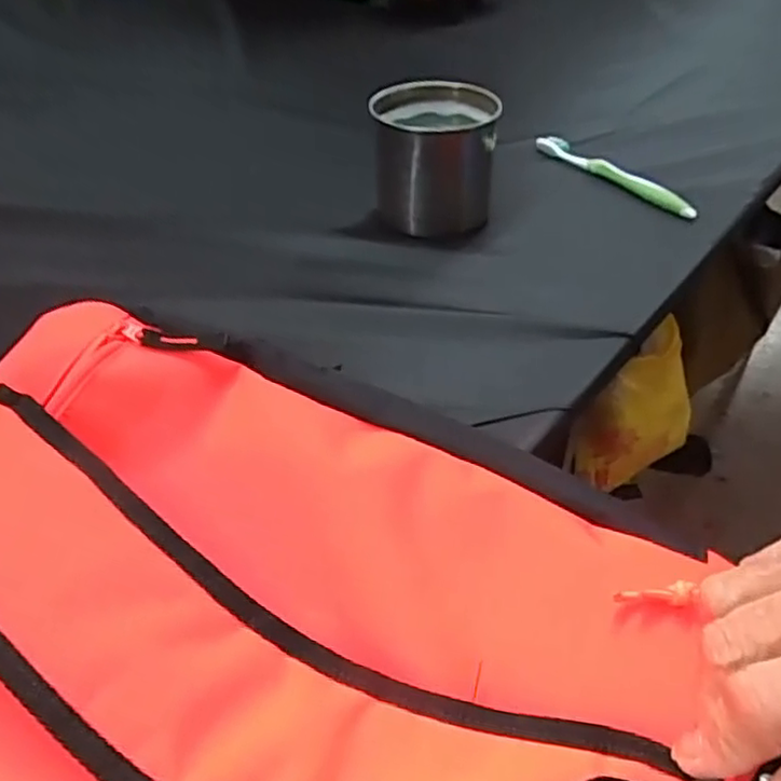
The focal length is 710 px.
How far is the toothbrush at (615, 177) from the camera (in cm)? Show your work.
Edges: (536, 138), (697, 214)
True span across the line of sight ≈ 16.6 cm
Apparent span = √((697 − 536)² + (214 − 138)²) = 178 px
Distance from the camera = focal length × true span ÷ apparent span = 710 × 16.6 ÷ 178 = 66.2 cm
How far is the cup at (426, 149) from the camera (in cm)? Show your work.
Edges: (434, 79), (434, 239)
True span across the line of sight ≈ 13.4 cm
Apparent span = 239 − 79 = 160 px
Distance from the camera = focal length × true span ÷ apparent span = 710 × 13.4 ÷ 160 = 59.5 cm
